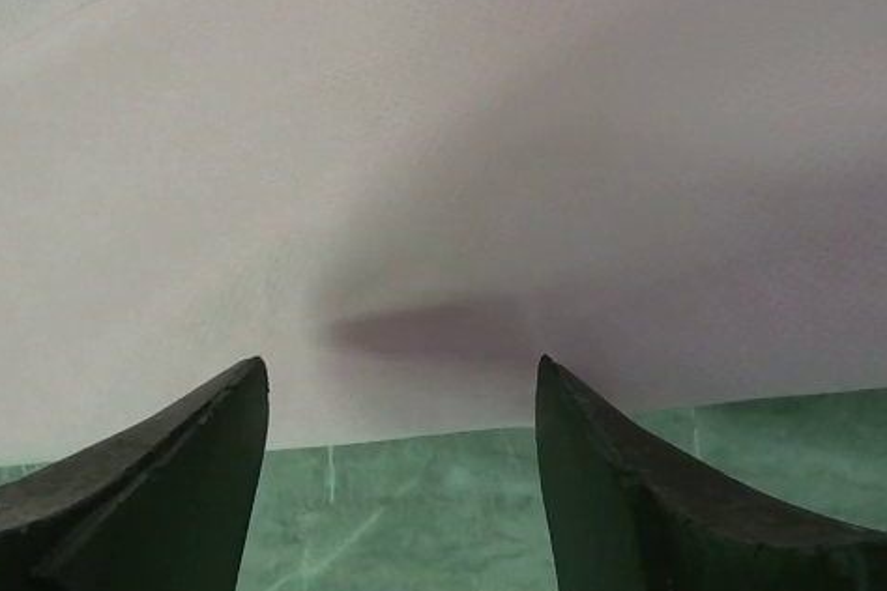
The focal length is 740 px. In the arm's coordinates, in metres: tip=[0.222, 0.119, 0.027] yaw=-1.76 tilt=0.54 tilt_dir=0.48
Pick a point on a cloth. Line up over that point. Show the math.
Cloth: at (395, 120)
Where the gripper would land: (431, 332)
Gap right in the image ≈ -0.007 m
Gap up in the image ≈ 0.048 m
Image right, in the arm's axes = (cos(yaw), sin(yaw)) = (cos(-1.76), sin(-1.76)) = (-0.188, -0.982)
Image up, in the arm's axes = (-sin(yaw), cos(yaw)) = (0.982, -0.188)
Move = gap right × image right + gap up × image up = -0.007 × (-0.188, -0.982) + 0.048 × (0.982, -0.188) = (0.048, -0.002) m
Target = tip + move = (0.222, 0.119) + (0.048, -0.002) = (0.270, 0.117) m
Distance to move = √(0.048² + (-0.002)²) = 0.048 m
Lined up before moving (within 0.02 m)? 0.048 ≥ 0.02, so no
